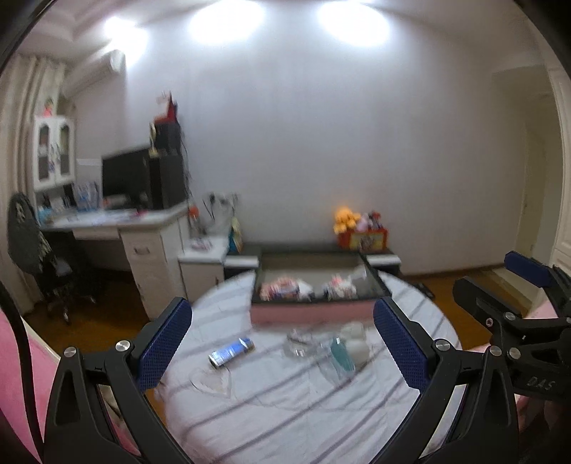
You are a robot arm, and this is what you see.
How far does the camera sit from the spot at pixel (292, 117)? around 52.3 inches
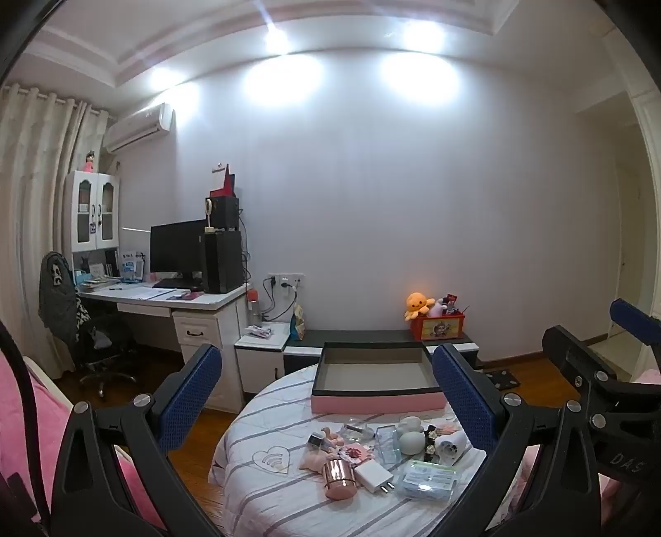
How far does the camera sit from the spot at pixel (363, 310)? around 64.1 inches
